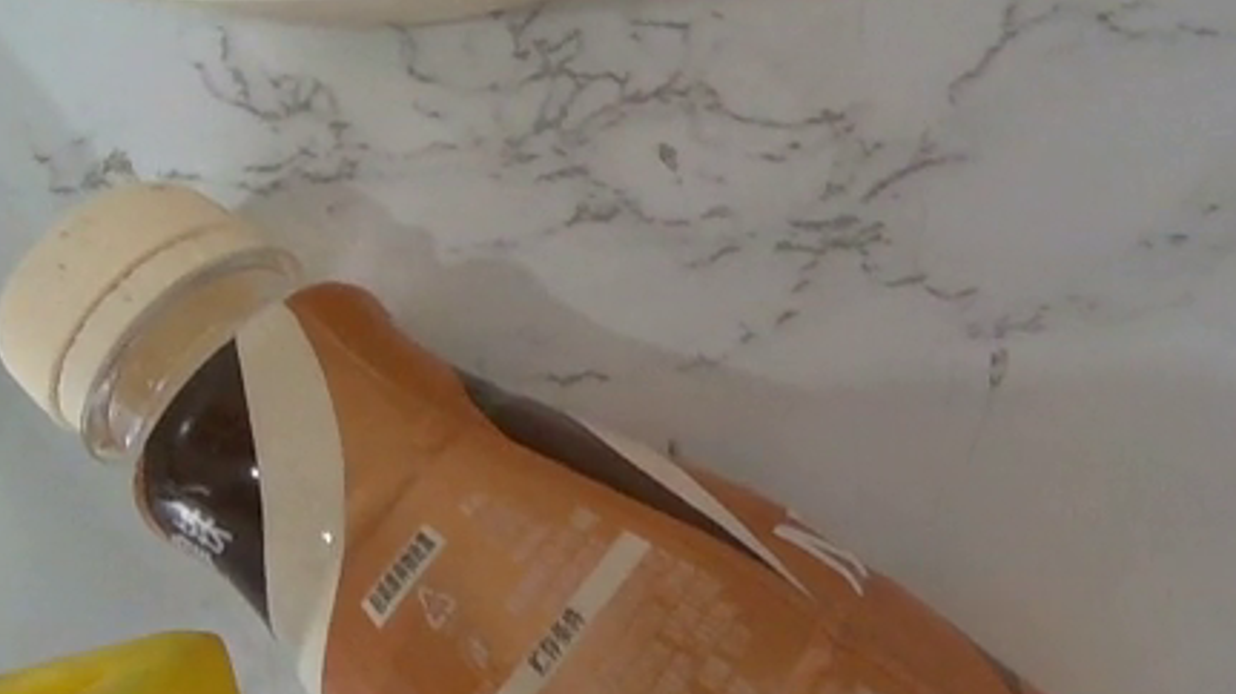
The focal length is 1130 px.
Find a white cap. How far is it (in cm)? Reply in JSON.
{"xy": [139, 239], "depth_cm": 13.7}
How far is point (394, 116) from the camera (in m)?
0.158
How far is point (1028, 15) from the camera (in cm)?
15.2
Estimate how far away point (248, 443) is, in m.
0.125
